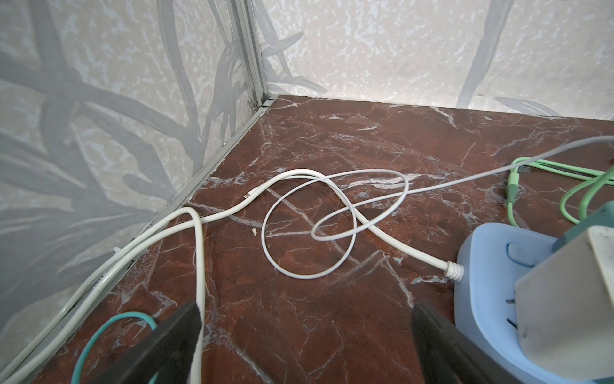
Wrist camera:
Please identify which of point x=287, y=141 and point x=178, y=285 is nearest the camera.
point x=178, y=285
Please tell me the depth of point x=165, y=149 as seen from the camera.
12.2 inches
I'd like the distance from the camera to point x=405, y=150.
11.4 inches
